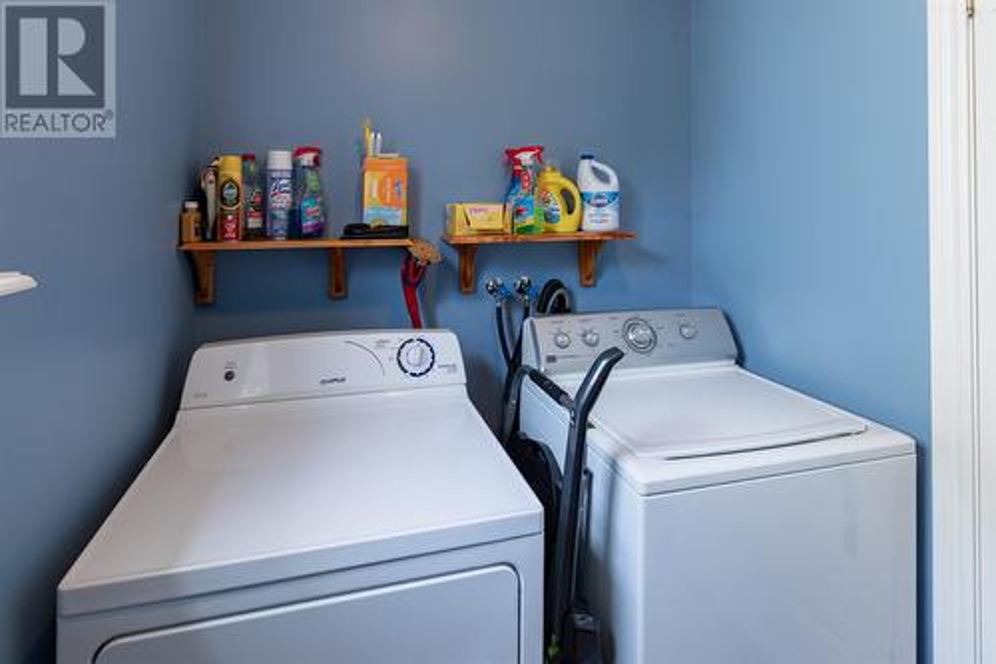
what depth is the white laundry jug at
Answer: The depth is 2.07 m.
what depth is the cleaning supply bottle near (x=309, y=192) at
Answer: The depth is 1.94 m.
what depth is the control panel near (x=321, y=365) at
Answer: The depth is 1.82 m.
what depth is the tall spray cleaner near (x=524, y=192) at
Answer: The depth is 2.05 m.
Planning a pinch grasp: is the white laundry jug narrower than the 0.2 m finger gap?
Answer: yes
What's the overall length of the control panel near (x=321, y=365)?
Answer: I'd guess 0.70 m.
how big is the tall spray cleaner near (x=524, y=192) lengthwise
Answer: It measures roughly 0.25 m.
Report the longest visible dimension of the cleaning supply bottle near (x=309, y=192).
Answer: Looks like 0.25 m.
